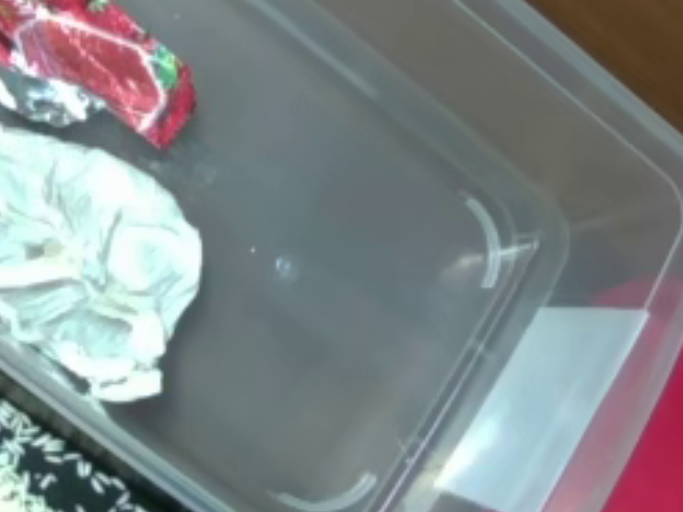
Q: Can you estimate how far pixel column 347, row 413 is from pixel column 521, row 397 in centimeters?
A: approximately 6.8 centimeters
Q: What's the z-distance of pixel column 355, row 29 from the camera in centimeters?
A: approximately 36.3 centimeters
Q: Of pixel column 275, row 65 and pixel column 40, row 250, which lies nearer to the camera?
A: pixel column 40, row 250
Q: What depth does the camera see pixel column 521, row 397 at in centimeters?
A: approximately 33.9 centimeters
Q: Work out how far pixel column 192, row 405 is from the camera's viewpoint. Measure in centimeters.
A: approximately 34.3 centimeters
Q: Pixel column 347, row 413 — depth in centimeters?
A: approximately 36.3 centimeters
